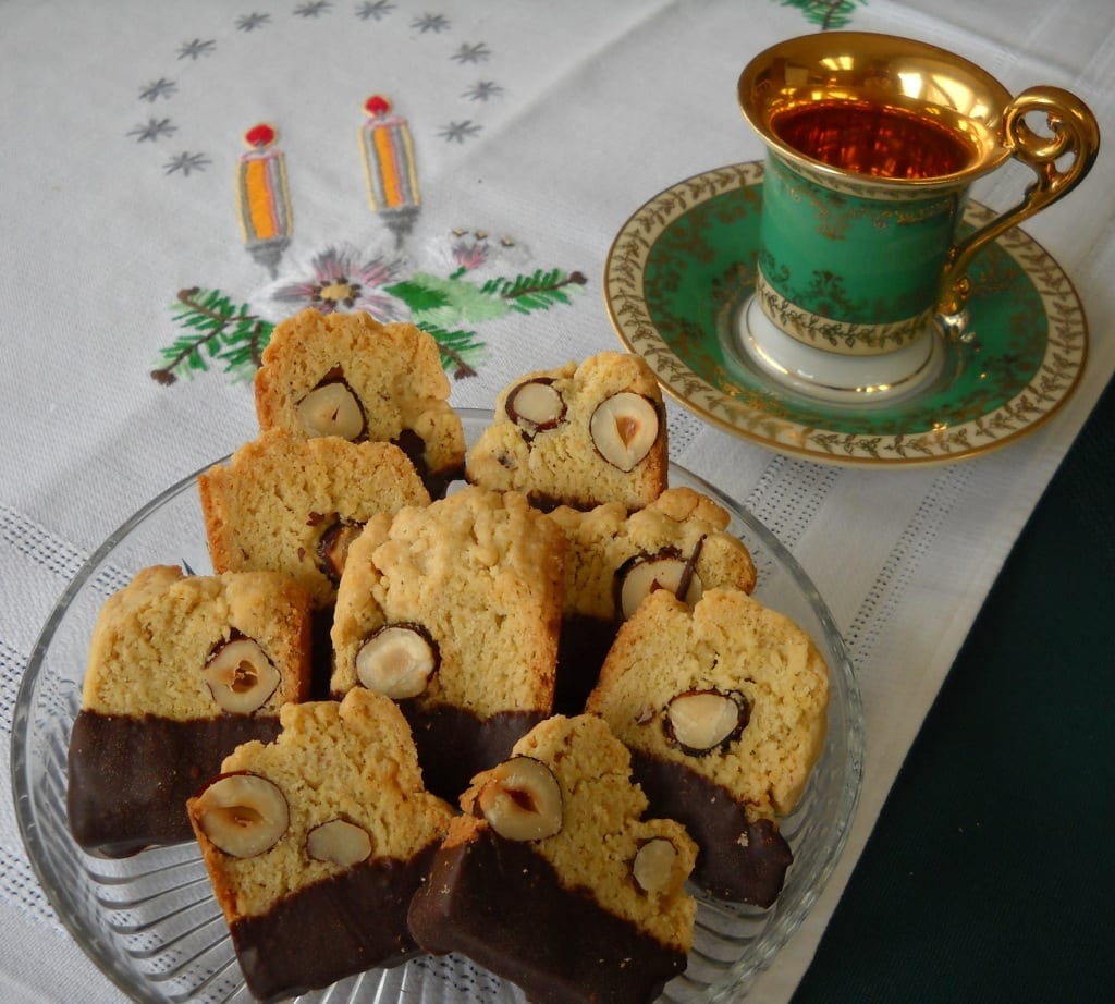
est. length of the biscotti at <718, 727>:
0.06m
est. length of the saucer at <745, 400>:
0.12m
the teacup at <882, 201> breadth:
0.06m
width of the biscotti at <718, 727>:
0.04m
